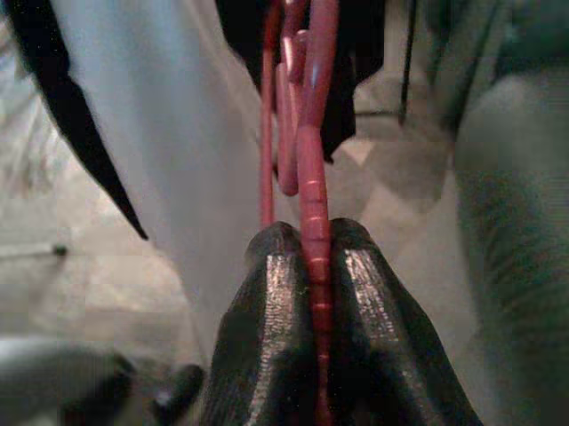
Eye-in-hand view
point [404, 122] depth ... 106 centimeters
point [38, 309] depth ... 90 centimeters
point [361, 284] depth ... 7 centimeters
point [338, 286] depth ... 7 centimeters
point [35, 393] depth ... 35 centimeters
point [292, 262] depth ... 7 centimeters
